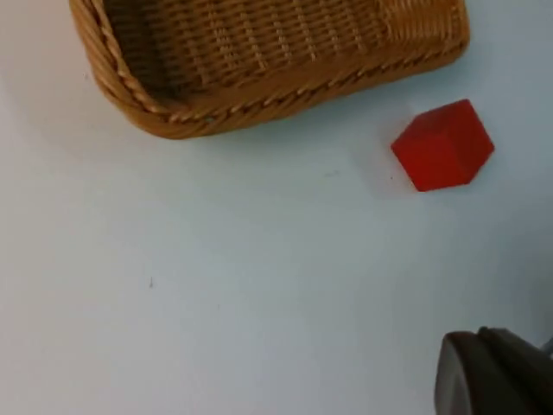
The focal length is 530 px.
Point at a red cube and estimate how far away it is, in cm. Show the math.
Location: (444, 147)
Edge pixels: (405, 170), (483, 128)
Size in the image = sqrt((483 - 405)**2 + (170 - 128)**2) = 89 px
Real size ~ 6.9 cm
Distance = focal length * real size / size in the image = 530 * 6.9 / 89 = 41.1 cm
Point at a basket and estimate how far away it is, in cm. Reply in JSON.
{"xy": [191, 68], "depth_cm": 34.8}
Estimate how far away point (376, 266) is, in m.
0.411
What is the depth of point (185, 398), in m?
0.320
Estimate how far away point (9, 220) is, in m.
0.283
